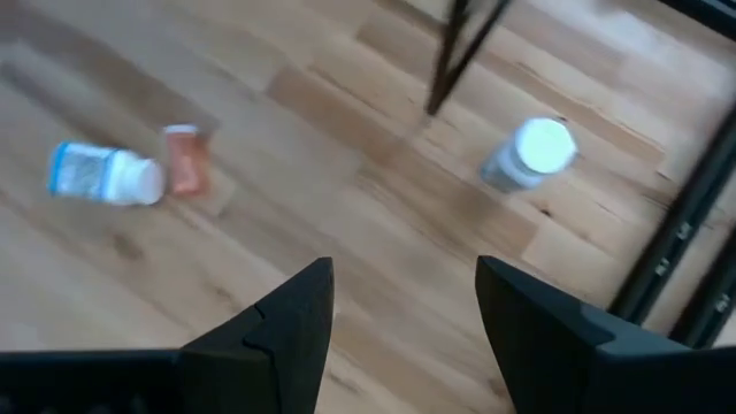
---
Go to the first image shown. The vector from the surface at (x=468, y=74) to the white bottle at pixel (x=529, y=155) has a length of 0.132 m.
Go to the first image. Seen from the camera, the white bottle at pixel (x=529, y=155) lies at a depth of 0.262 m.
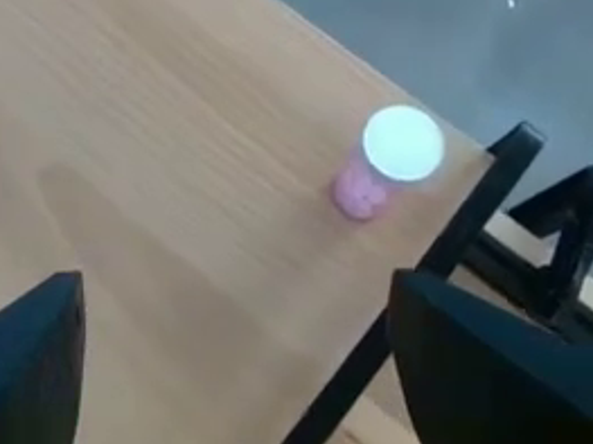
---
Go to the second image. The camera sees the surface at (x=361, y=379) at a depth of 0.257 m.
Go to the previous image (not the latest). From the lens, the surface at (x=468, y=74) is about 0.356 m away.
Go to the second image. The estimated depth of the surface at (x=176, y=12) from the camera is 0.313 m.
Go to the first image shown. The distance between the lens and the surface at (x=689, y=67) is 0.345 m.
